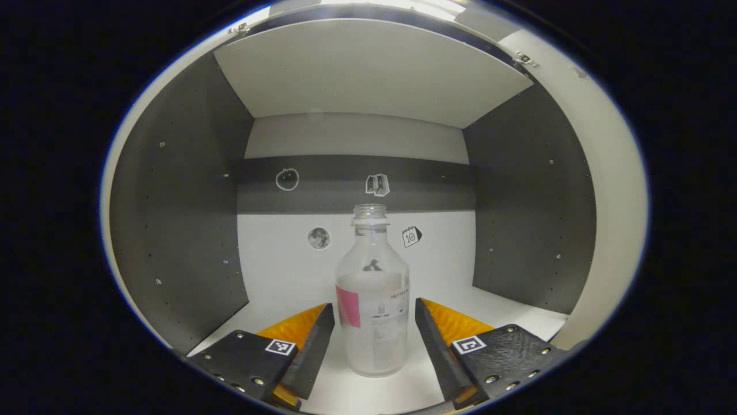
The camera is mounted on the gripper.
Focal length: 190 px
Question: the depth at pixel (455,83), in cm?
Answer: It's roughly 22.7cm from the lens.

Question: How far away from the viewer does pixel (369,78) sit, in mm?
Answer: Roughly 233mm.

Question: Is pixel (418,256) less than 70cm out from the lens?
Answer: yep

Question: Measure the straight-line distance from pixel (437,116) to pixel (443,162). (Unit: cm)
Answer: I'd say 12.6cm.

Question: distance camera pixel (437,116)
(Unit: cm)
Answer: 35.1cm, roughly.

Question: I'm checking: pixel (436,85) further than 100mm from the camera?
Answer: yep

